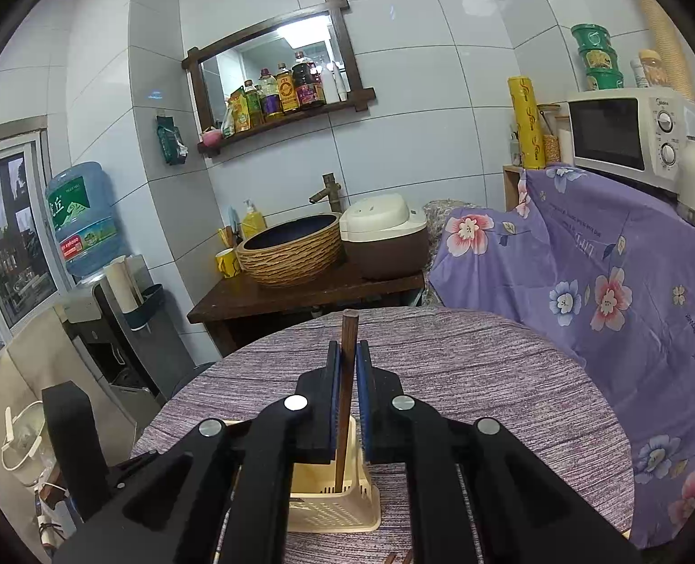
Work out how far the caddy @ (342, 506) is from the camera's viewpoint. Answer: Maybe 0.158 m.
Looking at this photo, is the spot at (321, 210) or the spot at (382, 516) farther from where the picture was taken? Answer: It would be the spot at (321, 210).
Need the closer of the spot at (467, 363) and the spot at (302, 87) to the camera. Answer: I'd say the spot at (467, 363).
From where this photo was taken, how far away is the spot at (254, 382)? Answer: That's 0.487 m.
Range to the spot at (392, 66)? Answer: The spot at (392, 66) sits about 0.861 m away.
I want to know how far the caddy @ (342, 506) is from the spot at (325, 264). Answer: Estimated: 0.736 m.
